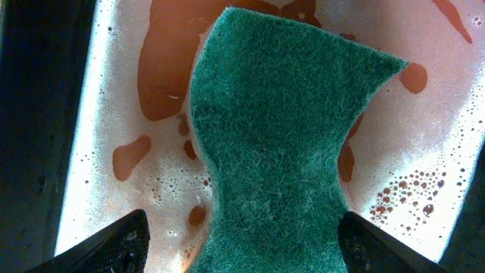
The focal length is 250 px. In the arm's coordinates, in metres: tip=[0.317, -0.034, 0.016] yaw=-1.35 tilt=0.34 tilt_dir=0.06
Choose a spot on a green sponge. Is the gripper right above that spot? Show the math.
Green sponge: at (280, 152)
Where the gripper would land: (242, 223)
Error right in the image: about 0.014 m
Error up in the image: about 0.029 m
Image right, in the arm's axes = (cos(yaw), sin(yaw)) = (cos(-1.35), sin(-1.35)) = (0.219, -0.976)
Image up, in the arm's axes = (-sin(yaw), cos(yaw)) = (0.976, 0.219)
Move = error right * image right + error up * image up = 0.014 * (0.219, -0.976) + 0.029 * (0.976, 0.219) = (0.031, -0.007) m
Target = tip + move = (0.317, -0.034) + (0.031, -0.007) = (0.348, -0.041) m
Distance to move = sqrt(0.031^2 + (-0.007)^2) = 0.032 m
Lined up (within 0.02 m)? 0.032 >= 0.02, so no
